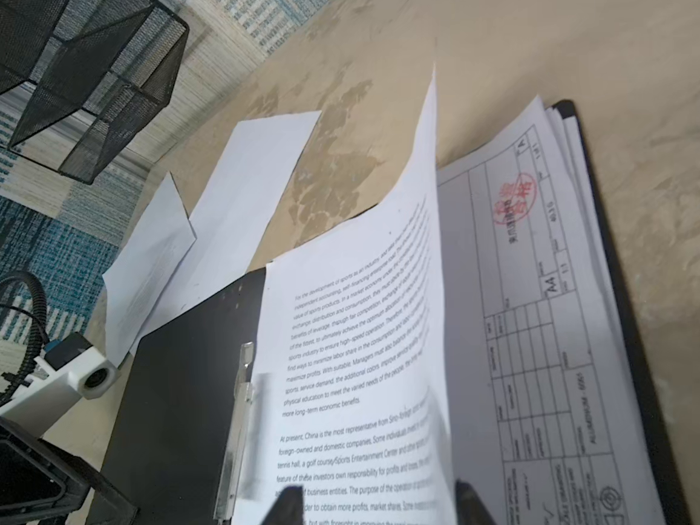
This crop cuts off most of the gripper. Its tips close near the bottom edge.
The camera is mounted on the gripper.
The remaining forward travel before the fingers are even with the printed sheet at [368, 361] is 11 centimeters.
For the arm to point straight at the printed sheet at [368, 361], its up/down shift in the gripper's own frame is 5 centimeters down.
